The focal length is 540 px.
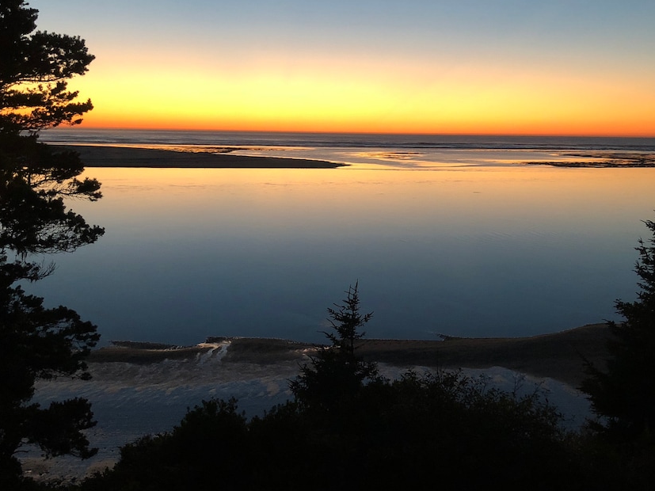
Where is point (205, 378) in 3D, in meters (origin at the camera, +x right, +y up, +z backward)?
(-3.88, -4.23, -18.15)

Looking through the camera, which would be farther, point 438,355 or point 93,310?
point 93,310

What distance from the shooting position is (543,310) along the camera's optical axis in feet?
76.8

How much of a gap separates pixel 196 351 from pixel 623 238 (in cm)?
2839

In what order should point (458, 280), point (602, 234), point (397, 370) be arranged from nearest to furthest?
point (397, 370) → point (458, 280) → point (602, 234)

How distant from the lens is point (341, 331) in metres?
13.1

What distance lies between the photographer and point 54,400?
17230 millimetres

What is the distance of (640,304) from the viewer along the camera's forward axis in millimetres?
13637

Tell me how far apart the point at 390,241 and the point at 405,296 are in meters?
9.73

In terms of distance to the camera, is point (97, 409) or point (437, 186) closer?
point (97, 409)

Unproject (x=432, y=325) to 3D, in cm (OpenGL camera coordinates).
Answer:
(426, -325, -2186)

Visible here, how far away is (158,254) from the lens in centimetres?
3221

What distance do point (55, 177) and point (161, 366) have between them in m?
8.03

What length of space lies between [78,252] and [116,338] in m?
14.9

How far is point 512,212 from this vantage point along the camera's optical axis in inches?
1708

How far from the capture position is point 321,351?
13.1 meters

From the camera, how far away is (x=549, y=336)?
20.0m

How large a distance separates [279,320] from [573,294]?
13747 mm

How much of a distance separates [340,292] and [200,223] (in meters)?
18.5

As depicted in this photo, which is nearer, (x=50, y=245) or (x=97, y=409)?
(x=50, y=245)

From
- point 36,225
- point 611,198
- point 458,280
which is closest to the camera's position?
point 36,225

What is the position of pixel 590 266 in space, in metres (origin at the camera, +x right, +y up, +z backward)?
(14.51, -1.19, -28.73)

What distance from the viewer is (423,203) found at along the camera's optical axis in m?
47.5
